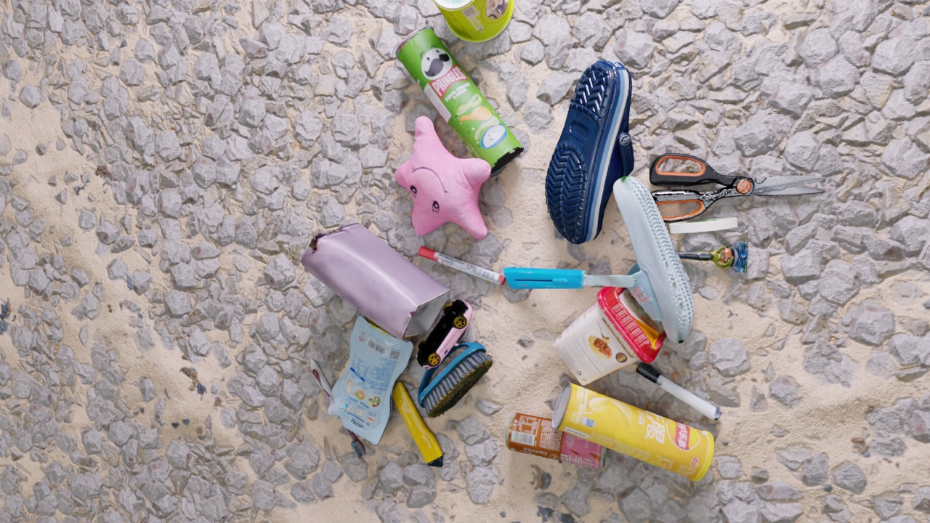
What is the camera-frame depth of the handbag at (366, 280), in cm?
101.7
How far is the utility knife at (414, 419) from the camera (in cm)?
108.5
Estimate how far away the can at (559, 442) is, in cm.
99.7
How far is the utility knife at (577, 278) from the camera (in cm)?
94.4
